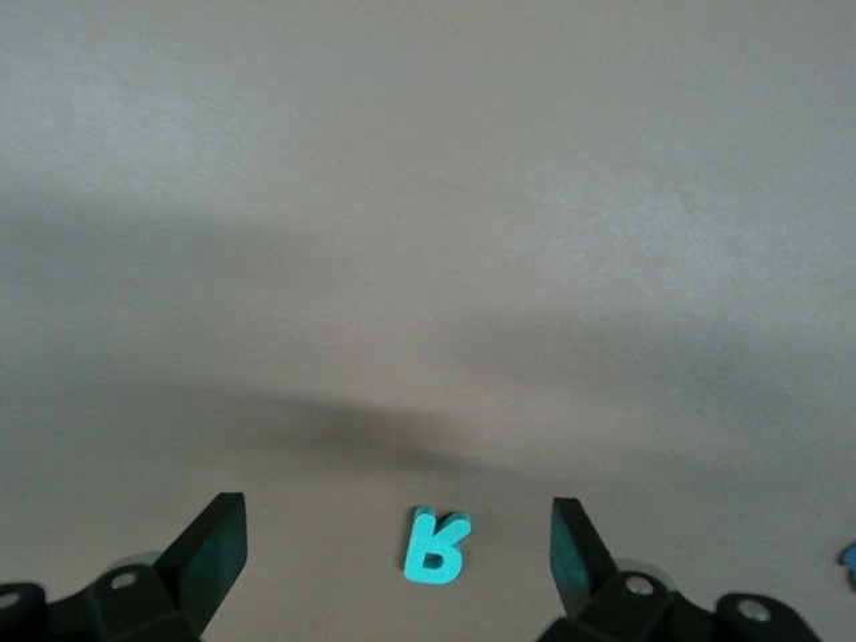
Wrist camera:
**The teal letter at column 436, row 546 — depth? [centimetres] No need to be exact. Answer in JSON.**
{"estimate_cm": 23}

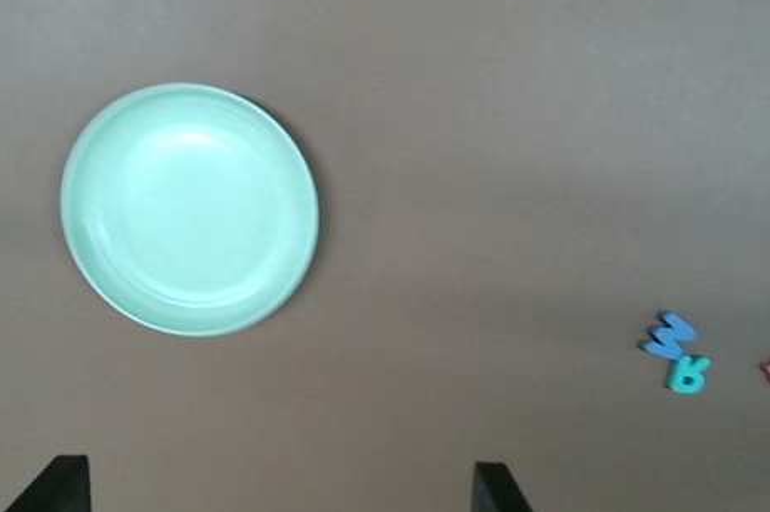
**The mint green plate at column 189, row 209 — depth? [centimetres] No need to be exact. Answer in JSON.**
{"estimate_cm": 53}

